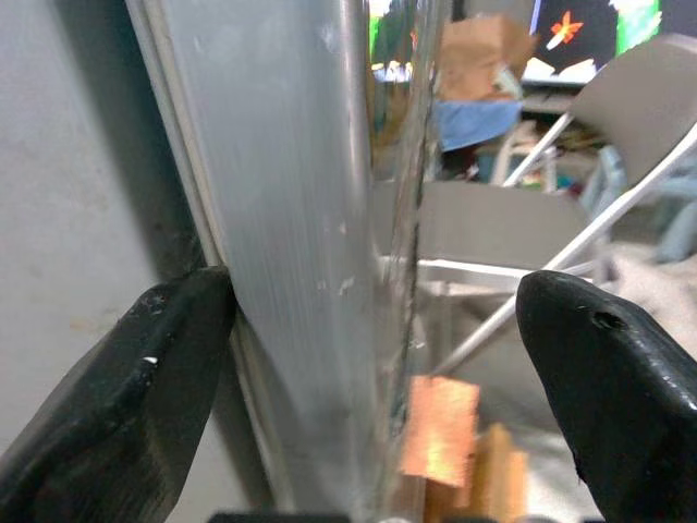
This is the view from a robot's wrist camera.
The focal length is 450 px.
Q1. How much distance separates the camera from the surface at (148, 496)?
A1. Depth: 0.065 m.

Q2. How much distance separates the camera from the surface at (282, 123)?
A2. Depth: 0.072 m.

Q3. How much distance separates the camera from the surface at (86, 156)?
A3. Depth: 0.079 m.

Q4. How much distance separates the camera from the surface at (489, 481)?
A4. Depth: 0.782 m.

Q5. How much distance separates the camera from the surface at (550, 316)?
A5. Depth: 0.089 m.

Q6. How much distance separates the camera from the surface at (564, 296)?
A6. Depth: 0.085 m.

